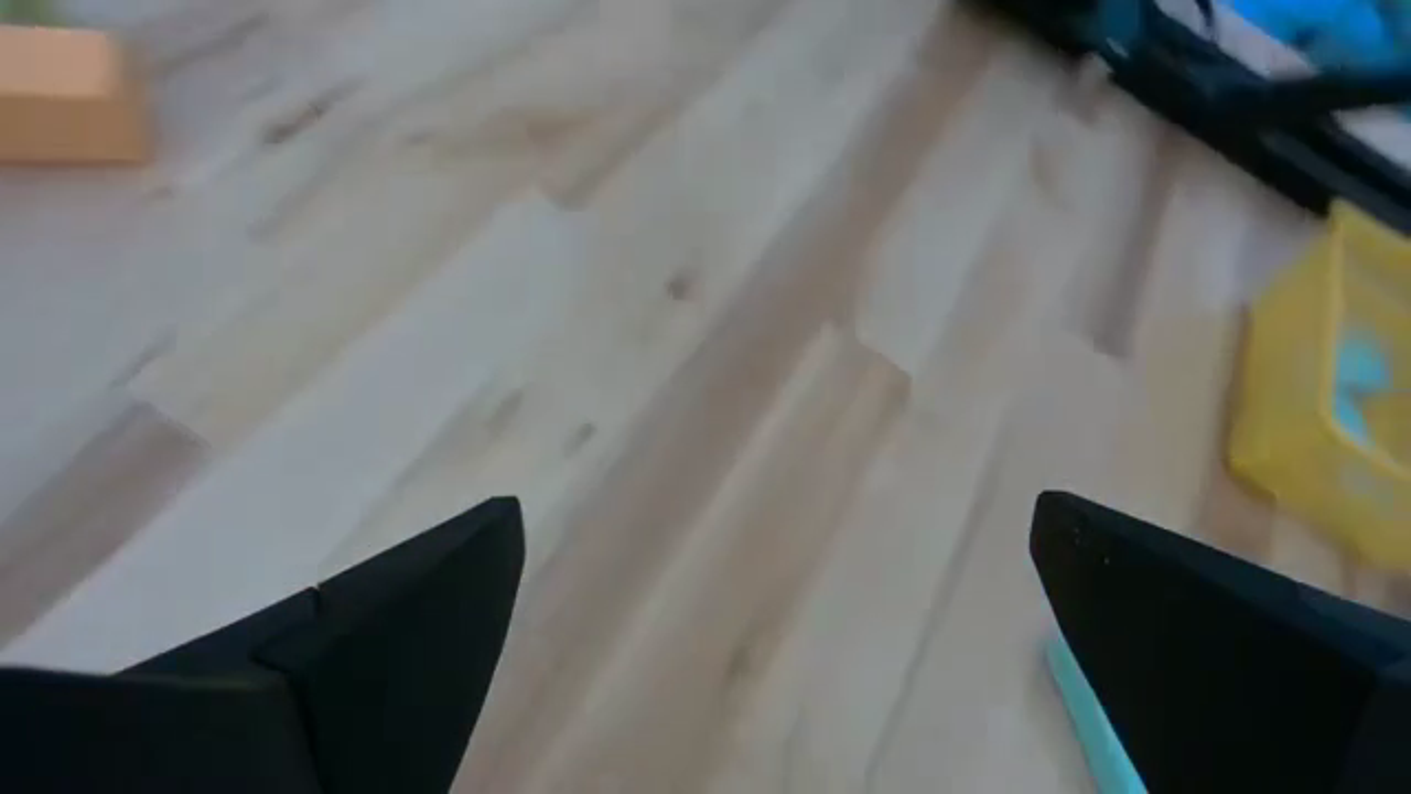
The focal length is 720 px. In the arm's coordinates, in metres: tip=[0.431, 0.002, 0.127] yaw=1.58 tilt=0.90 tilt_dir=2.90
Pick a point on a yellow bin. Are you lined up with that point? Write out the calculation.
Yellow bin: at (1334, 475)
Where the gripper would land if lowered straight down: (618, 664)
Gap right in the picture ≈ 0.287 m
Gap up in the picture ≈ 0.081 m
Picture right, in the arm's axes = (cos(yaw), sin(yaw)) = (cos(1.58), sin(1.58)) = (-0.009, 1.000)
Picture up, in the arm's axes = (-sin(yaw), cos(yaw)) = (-1.000, -0.009)
Move = gap right × picture right + gap up × picture up = 0.287 × (-0.009, 1.000) + 0.081 × (-1.000, -0.009) = (-0.084, 0.286) m
Target = tip + move = (0.431, 0.002) + (-0.084, 0.286) = (0.347, 0.288) m
Length of the move = √((-0.084)² + 0.286²) = 0.298 m
Lined up (within 0.02 m)? 0.298 ≥ 0.02, so no
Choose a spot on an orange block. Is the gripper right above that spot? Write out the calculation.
Orange block: at (71, 89)
Where the gripper would land if lowered straight down: (618, 664)
Gap right in the picture ≈ -0.190 m
Gap up in the picture ≈ 0.156 m
Picture right, in the arm's axes = (cos(yaw), sin(yaw)) = (cos(1.58), sin(1.58)) = (-0.009, 1.000)
Picture up, in the arm's axes = (-sin(yaw), cos(yaw)) = (-1.000, -0.009)
Move = gap right × picture right + gap up × picture up = -0.190 × (-0.009, 1.000) + 0.156 × (-1.000, -0.009) = (-0.154, -0.191) m
Target = tip + move = (0.431, 0.002) + (-0.154, -0.191) = (0.277, -0.189) m
Length of the move = √((-0.154)² + (-0.191)²) = 0.245 m
Lined up (within 0.02 m)? 0.245 ≥ 0.02, so no
